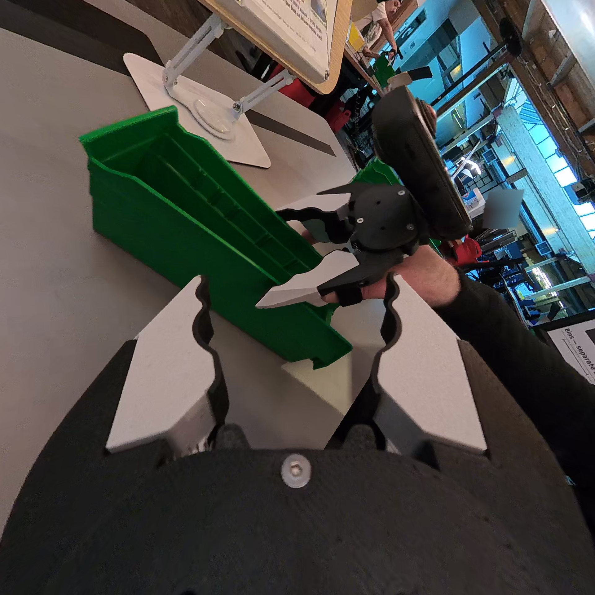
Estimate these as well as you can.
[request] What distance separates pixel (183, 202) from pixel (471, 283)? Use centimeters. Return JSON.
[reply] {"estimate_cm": 33.1}
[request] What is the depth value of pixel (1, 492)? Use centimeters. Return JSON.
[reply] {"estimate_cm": 14.7}
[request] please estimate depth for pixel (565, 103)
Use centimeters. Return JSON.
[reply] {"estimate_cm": 474.8}
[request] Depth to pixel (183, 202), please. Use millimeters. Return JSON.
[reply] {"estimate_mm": 282}
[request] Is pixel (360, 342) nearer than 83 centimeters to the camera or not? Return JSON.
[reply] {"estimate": true}
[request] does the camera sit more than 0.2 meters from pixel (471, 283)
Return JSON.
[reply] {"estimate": true}
